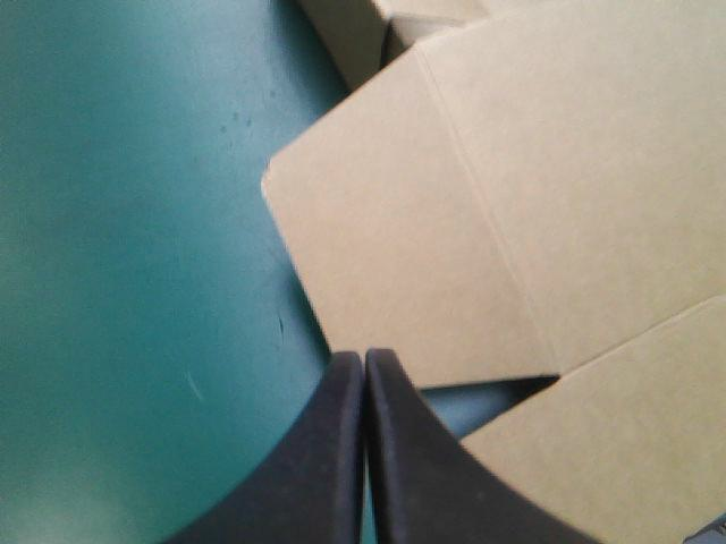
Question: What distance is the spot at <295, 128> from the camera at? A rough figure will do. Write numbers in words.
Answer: thirty-seven centimetres

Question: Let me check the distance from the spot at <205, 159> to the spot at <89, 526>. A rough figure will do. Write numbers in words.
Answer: twenty-one centimetres

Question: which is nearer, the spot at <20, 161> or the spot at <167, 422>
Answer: the spot at <167, 422>

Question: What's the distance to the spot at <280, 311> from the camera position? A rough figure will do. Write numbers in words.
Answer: thirty-two centimetres

